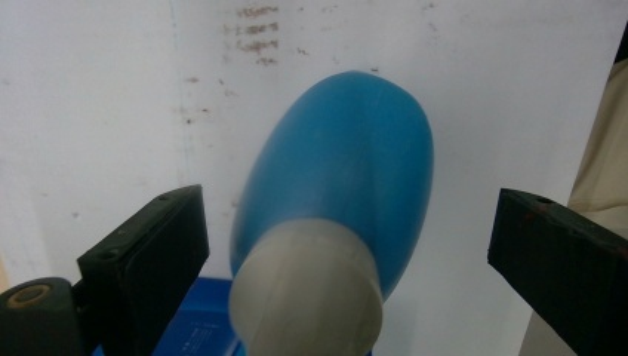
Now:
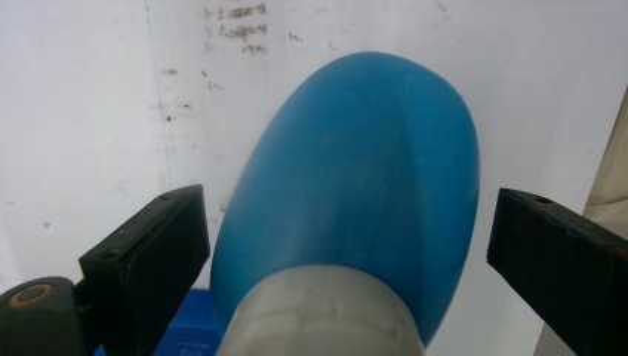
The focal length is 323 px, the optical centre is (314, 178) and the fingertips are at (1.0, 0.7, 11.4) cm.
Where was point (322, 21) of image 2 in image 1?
[327, 38]
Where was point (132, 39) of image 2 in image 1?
[160, 51]
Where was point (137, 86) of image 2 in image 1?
[161, 92]
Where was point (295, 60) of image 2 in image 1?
[302, 71]
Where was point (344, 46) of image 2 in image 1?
[346, 60]
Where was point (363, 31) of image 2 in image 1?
[363, 48]
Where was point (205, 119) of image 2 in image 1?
[220, 122]
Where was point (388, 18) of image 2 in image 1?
[385, 36]
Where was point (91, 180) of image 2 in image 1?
[117, 175]
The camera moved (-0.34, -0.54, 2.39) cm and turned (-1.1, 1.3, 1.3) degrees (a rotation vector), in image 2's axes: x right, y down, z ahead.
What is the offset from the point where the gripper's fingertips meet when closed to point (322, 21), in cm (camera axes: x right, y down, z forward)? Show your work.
Same point in image 1: (327, 38)
Lens distortion: small
With the camera's turn undone = (327, 38) rotated by (1.1, -1.3, -1.3) degrees = (316, 30)
Disparity in y = 30 - 21 = 9 px, too small to triangulate
Depth by eye ≈ 19.4 cm
Right of the camera = (x - centre x) × depth / focal length = (322 - 314) × 19.4 / 323 = 0.5 cm
Down from the camera = (y - centre y) × depth / focal length = (21 - 178) × 19.4 / 323 = -9.4 cm
From the fingertips = (right, down, depth) - fingertips = (0.5, -9.4, 19.4) - (1.0, 0.7, 11.4) = (-0.5, -10.1, 8.0) cm
Between the fingers? no
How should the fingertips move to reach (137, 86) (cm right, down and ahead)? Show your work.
Same point in image 1: (161, 92)
Lens distortion: small, but the shift is too small to rely on once the turn is undone
Depth by eye ≈ 21.8 cm
Right of the camera ≈ -12.1 cm
Down from the camera ≈ -6.3 cm
From the fingertips = (right, down, depth) - fingertips = (-12.1, -6.3, 21.8) - (1.0, 0.7, 11.4) = (-13.1, -7.0, 10.4) cm
Between the fingers? no
